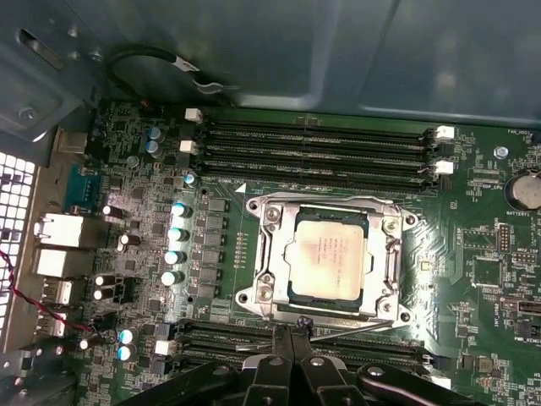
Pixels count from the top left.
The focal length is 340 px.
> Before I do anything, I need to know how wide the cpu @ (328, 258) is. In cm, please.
4.5 centimetres or so.
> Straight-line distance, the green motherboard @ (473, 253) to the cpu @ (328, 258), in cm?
I'd say 8.7 centimetres.
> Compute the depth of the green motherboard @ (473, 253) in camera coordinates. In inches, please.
Close to 7.8 inches.
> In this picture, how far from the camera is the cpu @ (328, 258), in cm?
Looks like 19.5 centimetres.
